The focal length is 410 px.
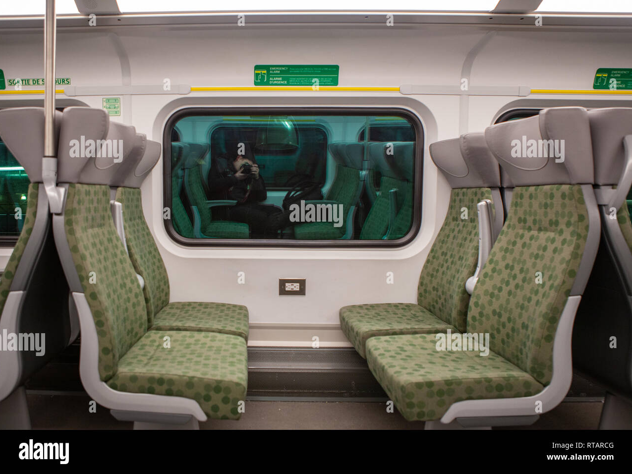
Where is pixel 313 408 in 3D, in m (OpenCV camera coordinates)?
(-0.02, 1.07, 2.56)

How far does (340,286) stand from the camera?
9.90 feet

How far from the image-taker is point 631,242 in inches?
68.2

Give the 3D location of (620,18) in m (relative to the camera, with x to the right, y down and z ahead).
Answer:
(1.91, -1.37, 2.56)

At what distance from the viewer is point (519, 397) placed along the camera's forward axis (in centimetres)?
176

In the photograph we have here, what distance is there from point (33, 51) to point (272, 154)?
1.85 meters

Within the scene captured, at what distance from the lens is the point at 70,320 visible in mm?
2245

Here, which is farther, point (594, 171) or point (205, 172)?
point (205, 172)

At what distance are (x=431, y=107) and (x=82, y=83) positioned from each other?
252cm

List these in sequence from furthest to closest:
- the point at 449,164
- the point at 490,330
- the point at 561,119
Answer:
the point at 449,164, the point at 490,330, the point at 561,119

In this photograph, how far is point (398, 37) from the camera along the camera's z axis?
9.26 feet

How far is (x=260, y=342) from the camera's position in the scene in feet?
9.92

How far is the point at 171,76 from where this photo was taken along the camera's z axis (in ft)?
9.55

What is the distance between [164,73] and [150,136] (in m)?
0.46

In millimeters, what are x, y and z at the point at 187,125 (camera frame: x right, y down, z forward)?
(-969, -841, 3079)

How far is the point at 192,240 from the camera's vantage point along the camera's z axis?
3.09 m

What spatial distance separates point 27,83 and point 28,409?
232 centimetres

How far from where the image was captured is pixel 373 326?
2.51 m

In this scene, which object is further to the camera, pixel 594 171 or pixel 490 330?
pixel 490 330

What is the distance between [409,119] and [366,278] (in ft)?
4.02

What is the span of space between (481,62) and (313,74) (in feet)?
3.90

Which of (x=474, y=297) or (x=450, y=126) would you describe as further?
(x=450, y=126)

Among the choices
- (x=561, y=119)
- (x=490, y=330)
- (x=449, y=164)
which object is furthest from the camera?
(x=449, y=164)
